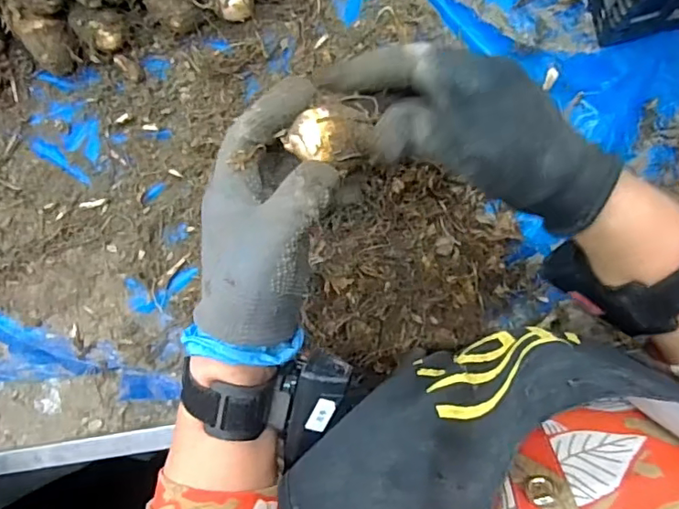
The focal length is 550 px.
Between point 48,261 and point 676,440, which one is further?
point 48,261

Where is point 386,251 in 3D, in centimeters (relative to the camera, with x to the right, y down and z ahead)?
(3.8, -0.2, 44.6)

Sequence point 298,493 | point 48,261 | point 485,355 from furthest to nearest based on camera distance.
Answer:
point 48,261 → point 485,355 → point 298,493

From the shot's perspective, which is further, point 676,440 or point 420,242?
point 420,242

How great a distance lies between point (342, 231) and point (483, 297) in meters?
0.137

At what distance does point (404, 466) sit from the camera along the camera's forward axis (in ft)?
0.802

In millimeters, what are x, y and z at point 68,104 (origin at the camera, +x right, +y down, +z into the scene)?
(-257, -142, 505)

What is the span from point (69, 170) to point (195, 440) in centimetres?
31.1

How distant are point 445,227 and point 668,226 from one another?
0.670ft

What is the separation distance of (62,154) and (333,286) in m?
0.289

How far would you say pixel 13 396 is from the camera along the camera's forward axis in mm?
504

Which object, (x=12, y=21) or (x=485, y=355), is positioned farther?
(x=12, y=21)

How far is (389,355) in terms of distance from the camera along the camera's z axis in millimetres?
461

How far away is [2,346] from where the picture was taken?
19.91 inches

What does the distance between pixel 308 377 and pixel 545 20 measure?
0.382 metres

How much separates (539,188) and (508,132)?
0.032 metres

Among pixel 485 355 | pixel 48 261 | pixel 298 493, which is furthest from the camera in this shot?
pixel 48 261

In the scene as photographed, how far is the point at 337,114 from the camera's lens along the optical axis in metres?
0.285

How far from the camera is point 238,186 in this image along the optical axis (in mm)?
298

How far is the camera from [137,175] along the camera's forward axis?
0.499 m

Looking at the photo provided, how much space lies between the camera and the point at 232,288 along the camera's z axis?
29.2cm

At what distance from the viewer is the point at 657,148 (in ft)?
1.580

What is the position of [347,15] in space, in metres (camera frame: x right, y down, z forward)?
(0.007, -0.218, 0.493)
